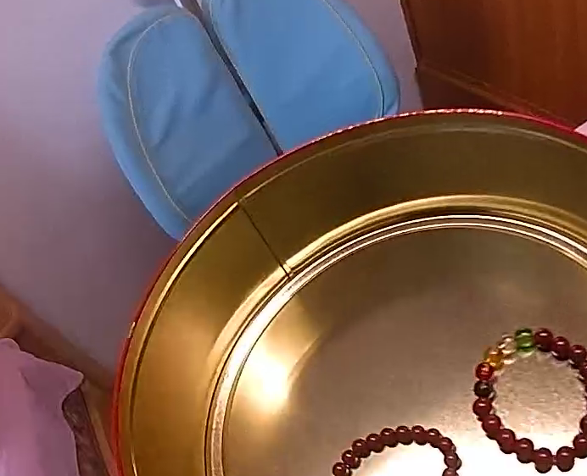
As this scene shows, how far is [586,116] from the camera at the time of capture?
0.837 metres

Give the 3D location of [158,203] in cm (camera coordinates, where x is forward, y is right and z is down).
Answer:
(75.1, -20.0, -5.7)

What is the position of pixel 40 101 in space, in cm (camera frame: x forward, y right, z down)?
(89.9, -49.6, -28.3)

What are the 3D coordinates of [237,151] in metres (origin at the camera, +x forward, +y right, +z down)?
(0.809, -0.090, -0.137)

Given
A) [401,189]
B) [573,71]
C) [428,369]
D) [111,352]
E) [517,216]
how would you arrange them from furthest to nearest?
[111,352]
[573,71]
[401,189]
[517,216]
[428,369]

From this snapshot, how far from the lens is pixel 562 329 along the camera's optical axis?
238mm

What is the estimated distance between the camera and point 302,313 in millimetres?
318

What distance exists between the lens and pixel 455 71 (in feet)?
3.763

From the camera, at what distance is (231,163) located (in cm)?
80.7

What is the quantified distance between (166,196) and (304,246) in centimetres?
46.0

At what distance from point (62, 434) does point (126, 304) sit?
45.6cm

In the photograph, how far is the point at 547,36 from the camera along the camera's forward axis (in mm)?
814

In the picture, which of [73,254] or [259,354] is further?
[73,254]

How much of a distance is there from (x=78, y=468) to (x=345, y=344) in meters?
0.711

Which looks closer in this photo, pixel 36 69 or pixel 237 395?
pixel 237 395

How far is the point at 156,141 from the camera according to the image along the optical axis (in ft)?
2.424

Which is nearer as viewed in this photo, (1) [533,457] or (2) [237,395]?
(1) [533,457]

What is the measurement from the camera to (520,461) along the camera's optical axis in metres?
0.201

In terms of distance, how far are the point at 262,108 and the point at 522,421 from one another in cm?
67.7

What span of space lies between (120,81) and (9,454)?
22.21 inches

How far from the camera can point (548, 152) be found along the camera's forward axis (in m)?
0.242

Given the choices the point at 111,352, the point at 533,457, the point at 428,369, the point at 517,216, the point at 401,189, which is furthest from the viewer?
the point at 111,352

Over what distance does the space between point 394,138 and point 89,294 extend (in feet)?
3.331
